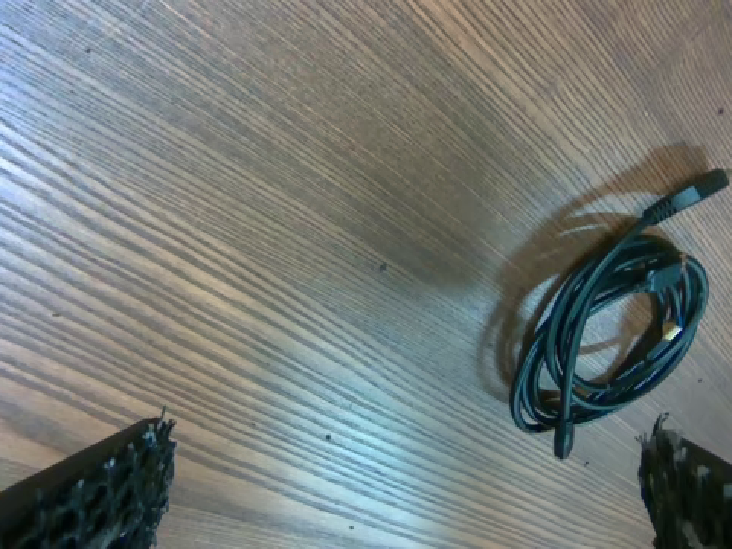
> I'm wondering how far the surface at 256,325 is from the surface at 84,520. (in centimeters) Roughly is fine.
It's about 16 centimeters.
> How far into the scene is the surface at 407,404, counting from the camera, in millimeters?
It's about 285 millimeters away.
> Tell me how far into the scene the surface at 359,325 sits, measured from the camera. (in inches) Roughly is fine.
Looks like 10 inches.
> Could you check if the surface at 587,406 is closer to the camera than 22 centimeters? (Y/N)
N.
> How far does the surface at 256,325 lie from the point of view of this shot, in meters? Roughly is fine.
It's roughly 0.24 meters from the lens.
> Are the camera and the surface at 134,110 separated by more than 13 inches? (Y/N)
N.
